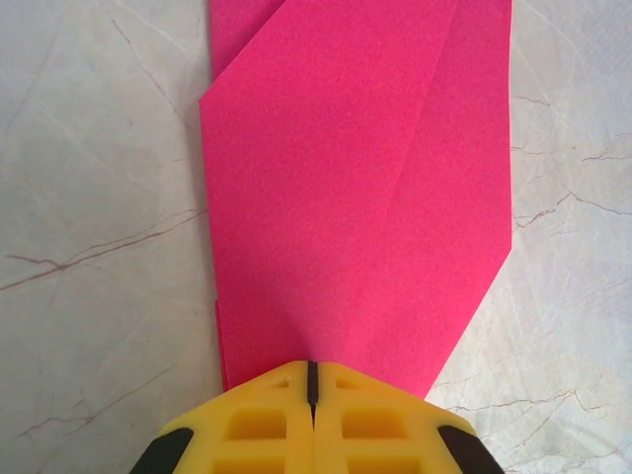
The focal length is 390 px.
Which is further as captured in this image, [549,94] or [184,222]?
[549,94]

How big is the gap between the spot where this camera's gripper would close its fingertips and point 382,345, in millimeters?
23

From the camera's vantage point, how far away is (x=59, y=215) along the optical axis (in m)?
0.067

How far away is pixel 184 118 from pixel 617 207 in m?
0.189

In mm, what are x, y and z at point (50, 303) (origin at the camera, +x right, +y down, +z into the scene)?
(-45, 11, 67)

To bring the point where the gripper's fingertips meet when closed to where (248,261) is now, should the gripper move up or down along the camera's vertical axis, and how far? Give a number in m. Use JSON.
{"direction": "up", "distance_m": 0.030}

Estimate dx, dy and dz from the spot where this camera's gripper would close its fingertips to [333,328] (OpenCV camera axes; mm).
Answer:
(5, -13, 2)

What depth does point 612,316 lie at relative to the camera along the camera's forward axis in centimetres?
17.9

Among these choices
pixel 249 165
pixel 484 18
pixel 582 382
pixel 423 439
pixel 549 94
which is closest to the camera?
pixel 423 439

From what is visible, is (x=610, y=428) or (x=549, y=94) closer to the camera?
(x=549, y=94)

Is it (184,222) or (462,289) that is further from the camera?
(462,289)

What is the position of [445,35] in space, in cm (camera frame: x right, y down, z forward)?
(3.8, -5.6, 10.7)

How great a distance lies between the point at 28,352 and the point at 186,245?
0.106 ft

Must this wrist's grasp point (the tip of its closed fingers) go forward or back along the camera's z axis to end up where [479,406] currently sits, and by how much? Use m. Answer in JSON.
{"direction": "forward", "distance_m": 0.040}

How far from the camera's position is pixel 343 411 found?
6.9cm

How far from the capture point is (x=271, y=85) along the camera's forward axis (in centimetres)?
8.2

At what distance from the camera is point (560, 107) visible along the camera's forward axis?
0.465ft

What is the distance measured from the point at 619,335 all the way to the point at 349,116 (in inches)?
7.25

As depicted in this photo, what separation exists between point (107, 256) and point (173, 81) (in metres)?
0.035

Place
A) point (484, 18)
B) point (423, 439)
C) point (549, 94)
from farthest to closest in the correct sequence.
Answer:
1. point (549, 94)
2. point (484, 18)
3. point (423, 439)

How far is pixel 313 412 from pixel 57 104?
0.069 metres

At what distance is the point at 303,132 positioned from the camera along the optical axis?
8.6 cm

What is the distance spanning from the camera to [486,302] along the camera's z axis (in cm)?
12.9

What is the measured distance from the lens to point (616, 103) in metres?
0.163

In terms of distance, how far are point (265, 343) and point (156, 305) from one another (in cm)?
2.5

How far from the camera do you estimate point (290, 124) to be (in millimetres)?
85

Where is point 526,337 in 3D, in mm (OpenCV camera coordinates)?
(81, 37, 144)
